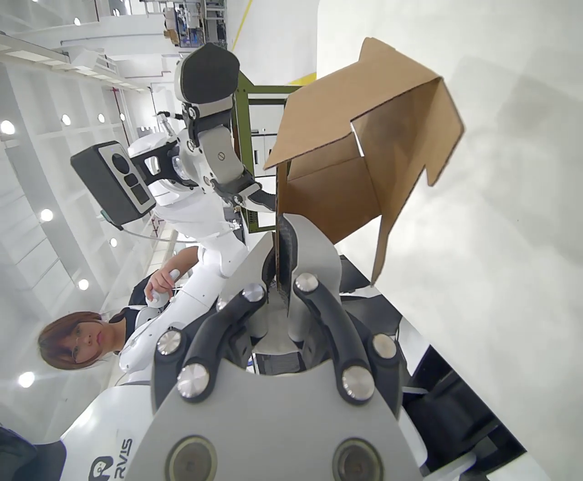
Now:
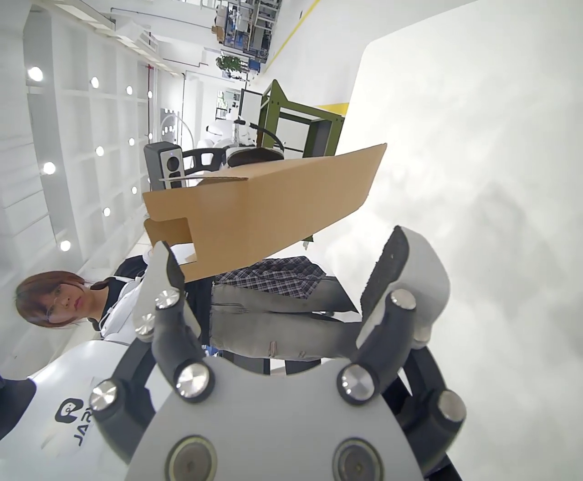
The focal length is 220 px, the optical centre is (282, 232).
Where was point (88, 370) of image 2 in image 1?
[113, 423]
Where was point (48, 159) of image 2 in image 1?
[43, 206]
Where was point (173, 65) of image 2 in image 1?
[137, 82]
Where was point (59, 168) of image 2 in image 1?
[56, 213]
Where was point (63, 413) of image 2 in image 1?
[95, 474]
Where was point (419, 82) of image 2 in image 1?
[388, 23]
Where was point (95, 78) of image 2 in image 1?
[65, 115]
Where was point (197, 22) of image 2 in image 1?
[148, 31]
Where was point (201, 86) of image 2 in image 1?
[169, 95]
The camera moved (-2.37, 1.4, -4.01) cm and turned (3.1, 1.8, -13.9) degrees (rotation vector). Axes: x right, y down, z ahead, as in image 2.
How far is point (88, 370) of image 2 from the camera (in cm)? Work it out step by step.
In image 1: (113, 423)
Lens distortion: too large to triangulate
Depth ≈ 31.8 cm
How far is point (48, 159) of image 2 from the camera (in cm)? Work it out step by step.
In image 1: (43, 206)
Lens distortion: too large to triangulate
Depth ≈ 358.2 cm
